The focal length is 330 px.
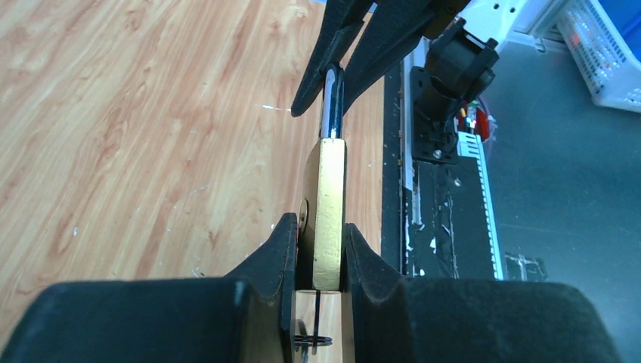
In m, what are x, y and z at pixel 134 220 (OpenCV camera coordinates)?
(-0.223, 0.041, 0.377)

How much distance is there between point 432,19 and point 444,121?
37.8cm

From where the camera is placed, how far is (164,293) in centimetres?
3.9

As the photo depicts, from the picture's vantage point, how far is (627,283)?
0.436 meters

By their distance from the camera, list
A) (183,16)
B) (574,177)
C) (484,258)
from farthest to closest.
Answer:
(183,16), (574,177), (484,258)

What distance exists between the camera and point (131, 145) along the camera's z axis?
42.3cm

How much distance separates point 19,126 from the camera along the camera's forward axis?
410 millimetres

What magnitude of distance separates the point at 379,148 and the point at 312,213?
0.395 m

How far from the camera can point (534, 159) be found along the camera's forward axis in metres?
0.521

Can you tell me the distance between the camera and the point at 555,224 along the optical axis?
46.7cm

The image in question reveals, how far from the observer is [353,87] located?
5.86 inches

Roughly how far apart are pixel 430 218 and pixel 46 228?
0.459 m

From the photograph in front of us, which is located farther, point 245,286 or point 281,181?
point 281,181

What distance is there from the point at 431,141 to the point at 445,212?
0.115 meters

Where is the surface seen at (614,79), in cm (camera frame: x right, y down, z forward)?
(50.2, -18.3, 56.2)

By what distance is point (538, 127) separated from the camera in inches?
22.07

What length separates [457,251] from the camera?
0.421 meters

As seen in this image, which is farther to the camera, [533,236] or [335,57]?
[533,236]

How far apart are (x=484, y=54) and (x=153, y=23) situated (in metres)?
0.516

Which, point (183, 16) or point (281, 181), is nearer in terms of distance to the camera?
point (281, 181)

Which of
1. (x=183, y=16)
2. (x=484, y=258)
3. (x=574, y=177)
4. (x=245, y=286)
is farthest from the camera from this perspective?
(x=183, y=16)

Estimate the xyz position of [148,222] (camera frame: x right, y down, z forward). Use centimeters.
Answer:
(-20.7, 4.4, 37.8)

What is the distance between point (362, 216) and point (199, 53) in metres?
0.370
